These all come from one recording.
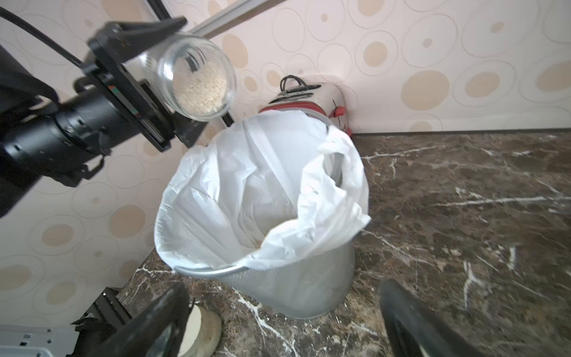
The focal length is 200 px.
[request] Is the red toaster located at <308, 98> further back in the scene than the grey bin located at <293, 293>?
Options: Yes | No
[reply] Yes
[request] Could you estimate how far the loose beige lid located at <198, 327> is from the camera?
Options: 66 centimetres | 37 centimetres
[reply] 37 centimetres
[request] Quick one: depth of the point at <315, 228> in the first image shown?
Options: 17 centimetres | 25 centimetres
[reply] 17 centimetres
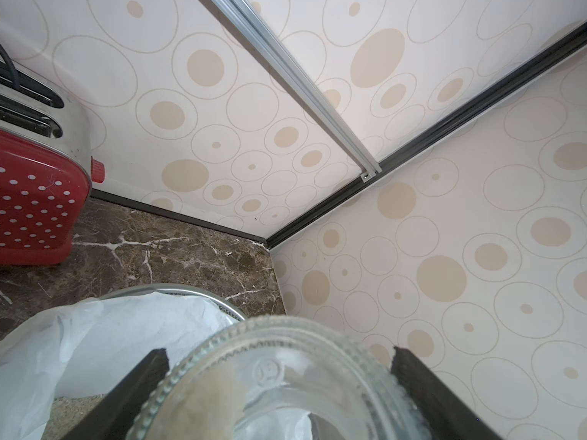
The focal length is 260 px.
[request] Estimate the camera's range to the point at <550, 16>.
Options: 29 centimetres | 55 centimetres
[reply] 55 centimetres
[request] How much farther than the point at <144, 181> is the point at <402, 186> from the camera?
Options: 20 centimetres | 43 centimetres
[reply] 20 centimetres
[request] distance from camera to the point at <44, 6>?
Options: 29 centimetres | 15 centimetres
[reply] 29 centimetres
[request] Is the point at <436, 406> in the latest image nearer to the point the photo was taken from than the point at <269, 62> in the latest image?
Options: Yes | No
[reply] Yes
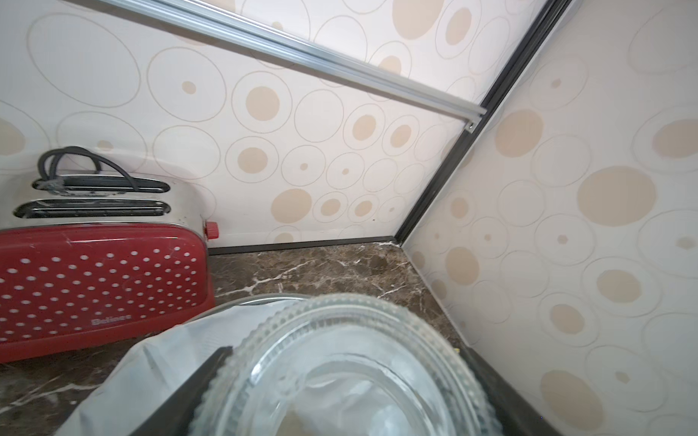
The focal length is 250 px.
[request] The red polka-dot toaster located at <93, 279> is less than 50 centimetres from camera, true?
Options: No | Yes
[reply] Yes
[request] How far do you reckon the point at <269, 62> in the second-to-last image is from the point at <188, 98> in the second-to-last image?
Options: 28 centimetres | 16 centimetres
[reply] 16 centimetres
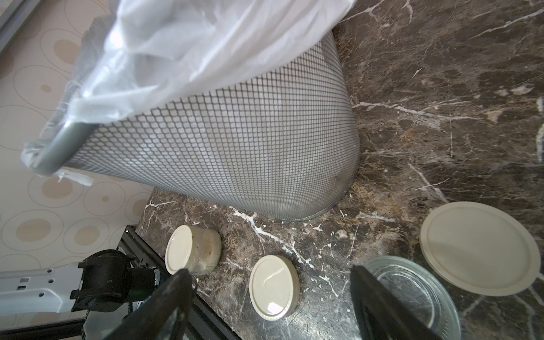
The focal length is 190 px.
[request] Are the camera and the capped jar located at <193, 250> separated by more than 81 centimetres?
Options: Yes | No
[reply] No
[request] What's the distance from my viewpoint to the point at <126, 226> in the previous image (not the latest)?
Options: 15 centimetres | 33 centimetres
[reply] 33 centimetres
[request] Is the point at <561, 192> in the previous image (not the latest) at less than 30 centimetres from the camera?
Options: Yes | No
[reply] No
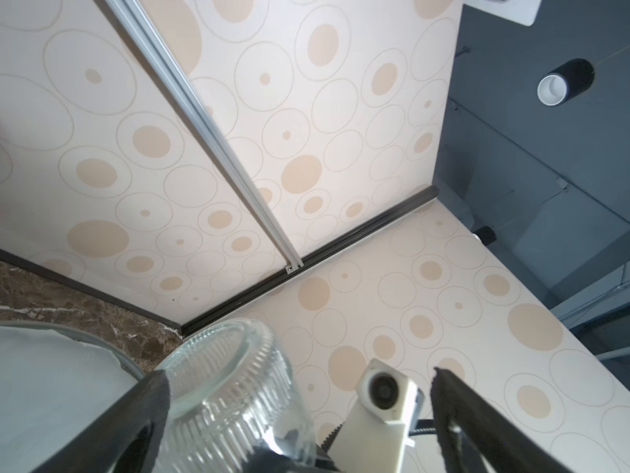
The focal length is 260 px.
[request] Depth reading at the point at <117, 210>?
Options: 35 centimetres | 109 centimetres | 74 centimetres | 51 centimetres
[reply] 51 centimetres
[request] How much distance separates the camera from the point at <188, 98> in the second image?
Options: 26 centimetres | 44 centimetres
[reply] 44 centimetres
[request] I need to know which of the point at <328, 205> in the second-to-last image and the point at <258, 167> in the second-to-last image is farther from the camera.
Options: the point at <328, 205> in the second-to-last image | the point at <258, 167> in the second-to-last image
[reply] the point at <328, 205> in the second-to-last image
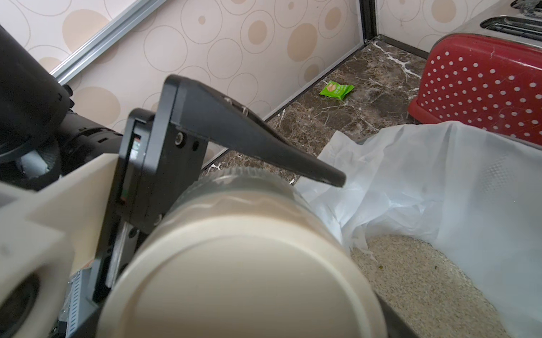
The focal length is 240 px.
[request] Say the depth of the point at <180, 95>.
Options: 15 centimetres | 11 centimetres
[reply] 11 centimetres
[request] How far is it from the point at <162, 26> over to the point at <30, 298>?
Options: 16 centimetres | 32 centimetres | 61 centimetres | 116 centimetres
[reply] 61 centimetres
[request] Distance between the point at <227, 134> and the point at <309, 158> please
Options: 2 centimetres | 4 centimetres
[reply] 4 centimetres
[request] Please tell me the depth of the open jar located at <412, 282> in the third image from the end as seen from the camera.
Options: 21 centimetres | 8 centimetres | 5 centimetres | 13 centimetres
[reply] 21 centimetres
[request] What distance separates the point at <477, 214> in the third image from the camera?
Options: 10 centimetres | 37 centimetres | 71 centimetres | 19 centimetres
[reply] 71 centimetres
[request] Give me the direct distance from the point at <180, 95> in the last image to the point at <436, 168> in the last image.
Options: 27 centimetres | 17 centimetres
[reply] 27 centimetres
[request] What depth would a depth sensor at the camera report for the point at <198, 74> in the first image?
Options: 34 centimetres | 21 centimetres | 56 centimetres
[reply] 21 centimetres
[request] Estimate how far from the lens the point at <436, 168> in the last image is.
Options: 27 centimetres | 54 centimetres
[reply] 27 centimetres
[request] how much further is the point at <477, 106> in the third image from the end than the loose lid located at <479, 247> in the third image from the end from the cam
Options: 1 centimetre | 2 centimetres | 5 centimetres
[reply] 5 centimetres
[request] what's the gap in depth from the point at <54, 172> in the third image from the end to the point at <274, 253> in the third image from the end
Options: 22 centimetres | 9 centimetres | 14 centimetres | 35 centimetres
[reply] 22 centimetres
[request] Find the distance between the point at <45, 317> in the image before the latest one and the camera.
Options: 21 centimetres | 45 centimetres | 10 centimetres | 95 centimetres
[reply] 45 centimetres
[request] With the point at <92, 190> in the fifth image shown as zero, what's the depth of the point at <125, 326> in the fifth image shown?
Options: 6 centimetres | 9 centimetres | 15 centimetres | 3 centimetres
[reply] 15 centimetres
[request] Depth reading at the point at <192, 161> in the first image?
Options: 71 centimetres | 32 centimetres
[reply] 32 centimetres
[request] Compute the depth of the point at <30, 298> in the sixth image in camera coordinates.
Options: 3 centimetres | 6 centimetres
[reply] 6 centimetres
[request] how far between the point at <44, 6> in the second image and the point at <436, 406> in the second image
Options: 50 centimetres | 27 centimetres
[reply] 50 centimetres
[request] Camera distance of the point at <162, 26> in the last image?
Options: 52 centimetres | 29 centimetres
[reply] 52 centimetres
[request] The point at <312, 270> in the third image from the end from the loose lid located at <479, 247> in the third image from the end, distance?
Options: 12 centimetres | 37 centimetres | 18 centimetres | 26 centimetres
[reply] 18 centimetres
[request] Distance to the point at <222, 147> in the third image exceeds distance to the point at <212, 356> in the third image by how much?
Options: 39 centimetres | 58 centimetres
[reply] 39 centimetres
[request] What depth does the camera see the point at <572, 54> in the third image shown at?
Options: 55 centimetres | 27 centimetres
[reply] 55 centimetres
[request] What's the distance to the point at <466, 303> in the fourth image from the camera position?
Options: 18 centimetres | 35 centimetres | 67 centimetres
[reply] 18 centimetres
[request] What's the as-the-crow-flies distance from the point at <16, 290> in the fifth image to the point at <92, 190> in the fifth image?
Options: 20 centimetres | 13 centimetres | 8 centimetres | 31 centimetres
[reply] 20 centimetres
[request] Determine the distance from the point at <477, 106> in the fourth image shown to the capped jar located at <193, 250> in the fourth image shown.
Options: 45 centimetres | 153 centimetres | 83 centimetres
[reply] 45 centimetres
